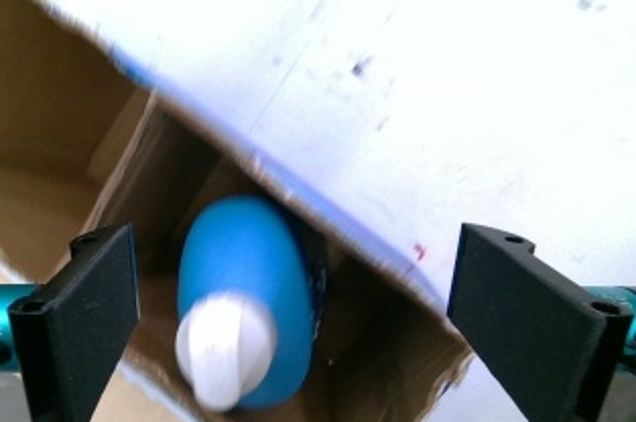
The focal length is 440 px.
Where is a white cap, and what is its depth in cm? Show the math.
Position in the image: (228, 331)
Edges: (204, 298), (250, 390)
Apparent span = √((250 − 204)² + (390 − 298)²) = 103 px
Real span ≈ 3.2 cm
Distance from the camera = focal length × real span / apparent span = 440 × 3.2 / 103 = 13.7 cm
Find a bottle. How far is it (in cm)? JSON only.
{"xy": [250, 276], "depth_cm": 15.0}
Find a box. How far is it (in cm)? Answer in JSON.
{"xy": [45, 153], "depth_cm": 28.6}
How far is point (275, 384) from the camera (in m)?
0.16
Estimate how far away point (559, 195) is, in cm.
29.1
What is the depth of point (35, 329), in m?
0.07
